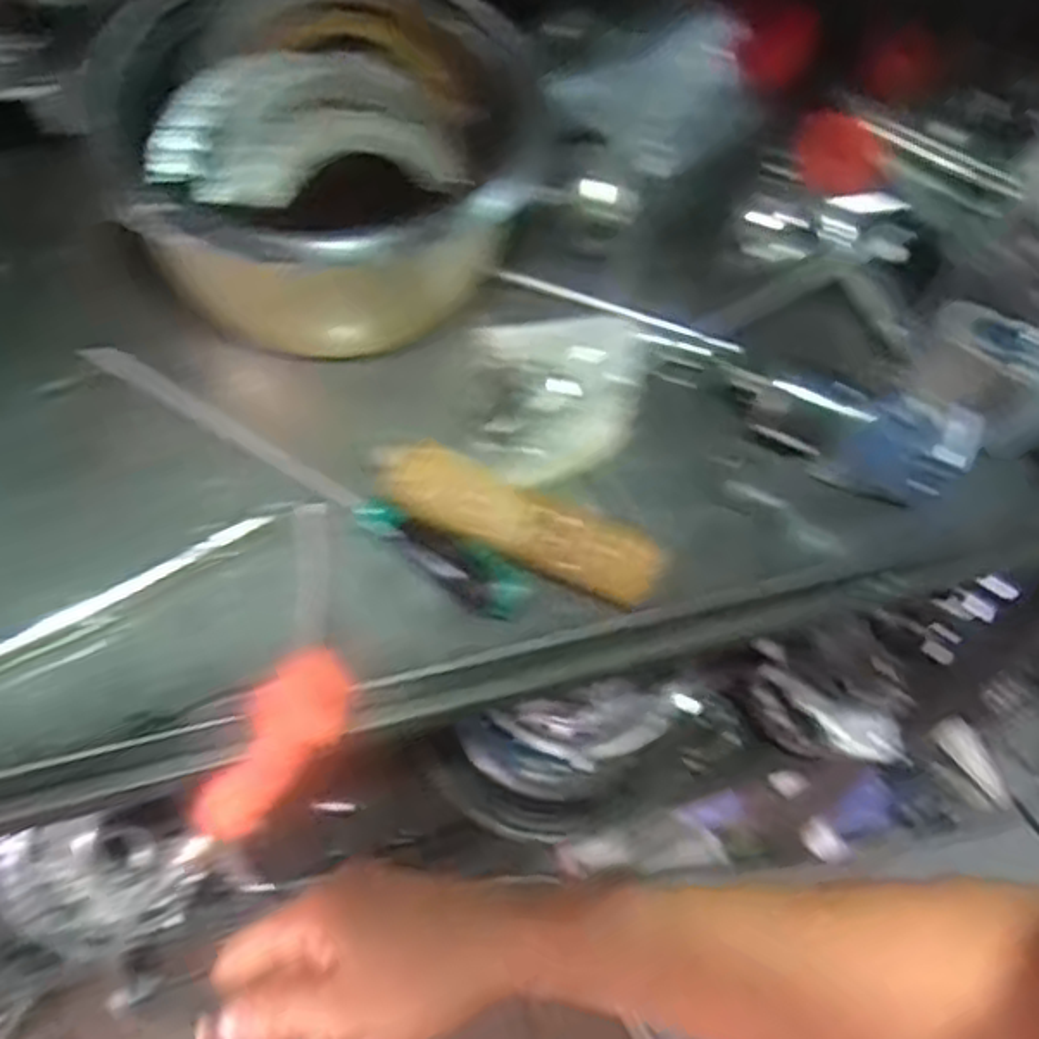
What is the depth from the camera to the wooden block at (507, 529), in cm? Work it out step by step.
Edges: (377, 460), (658, 582)
True size across the line of sight ~ 19.1 cm
Size in pixels = sqrt((658 - 377)**2 + (582 - 460)**2) = 306 px
Focal length ~ 1020 px
Distance from the camera = focal length * true size / size in pixels = 1020 * 19.1 / 306 = 63.7 cm
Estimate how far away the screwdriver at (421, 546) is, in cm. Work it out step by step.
Edges: (92, 348), (521, 606)
True size across the line of sight ~ 32.1 cm
Size in pixels = sqrt((521 - 92)**2 + (606 - 348)**2) = 501 px
Distance from the camera = focal length * true size / size in pixels = 1020 * 32.1 / 501 = 65.4 cm
